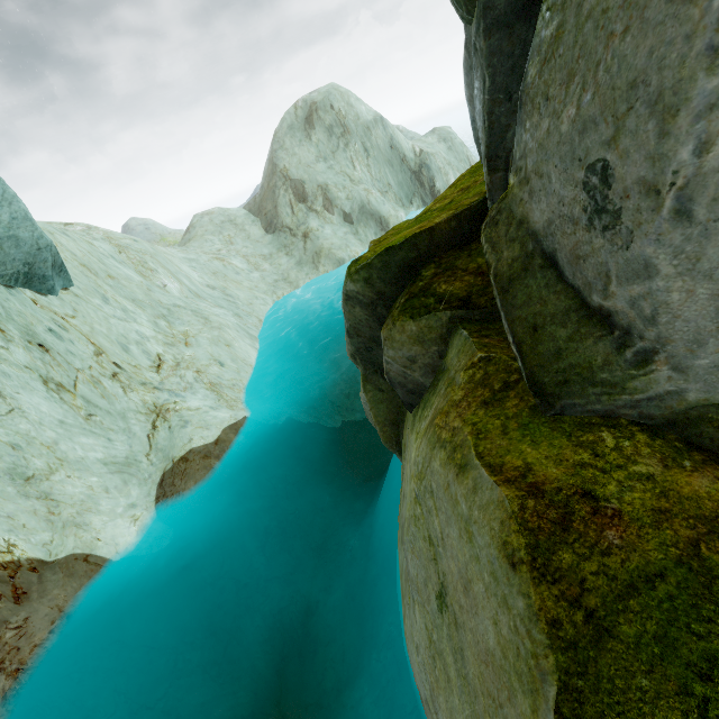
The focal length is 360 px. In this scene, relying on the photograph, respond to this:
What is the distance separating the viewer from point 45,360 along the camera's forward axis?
13.1 m

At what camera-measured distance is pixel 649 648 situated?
1988 millimetres

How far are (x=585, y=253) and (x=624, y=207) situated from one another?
1.60 ft

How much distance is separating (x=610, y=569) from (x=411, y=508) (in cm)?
298

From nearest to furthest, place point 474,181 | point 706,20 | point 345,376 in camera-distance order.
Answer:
point 706,20 → point 474,181 → point 345,376

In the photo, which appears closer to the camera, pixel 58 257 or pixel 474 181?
pixel 474 181

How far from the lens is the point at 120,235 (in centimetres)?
2116

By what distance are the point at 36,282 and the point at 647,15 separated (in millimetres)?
18124

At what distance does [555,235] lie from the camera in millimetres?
2990

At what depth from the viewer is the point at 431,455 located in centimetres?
426

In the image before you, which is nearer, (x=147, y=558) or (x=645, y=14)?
(x=645, y=14)

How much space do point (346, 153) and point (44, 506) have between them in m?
35.3

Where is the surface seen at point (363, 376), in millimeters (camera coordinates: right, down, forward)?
(106, 470, 9695)

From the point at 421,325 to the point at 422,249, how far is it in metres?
1.85

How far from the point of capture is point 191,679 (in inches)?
412

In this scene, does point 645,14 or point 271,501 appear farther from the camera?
point 271,501

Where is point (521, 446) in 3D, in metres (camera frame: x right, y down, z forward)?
(1.40, 0.75, 3.09)

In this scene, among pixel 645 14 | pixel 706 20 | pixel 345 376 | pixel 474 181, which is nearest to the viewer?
pixel 706 20

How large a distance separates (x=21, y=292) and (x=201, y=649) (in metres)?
13.9

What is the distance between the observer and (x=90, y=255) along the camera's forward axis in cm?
1720

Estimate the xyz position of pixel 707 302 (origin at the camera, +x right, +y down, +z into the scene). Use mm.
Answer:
(2112, -345, 2184)

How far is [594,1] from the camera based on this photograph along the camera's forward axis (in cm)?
223

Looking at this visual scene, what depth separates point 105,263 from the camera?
17812 mm
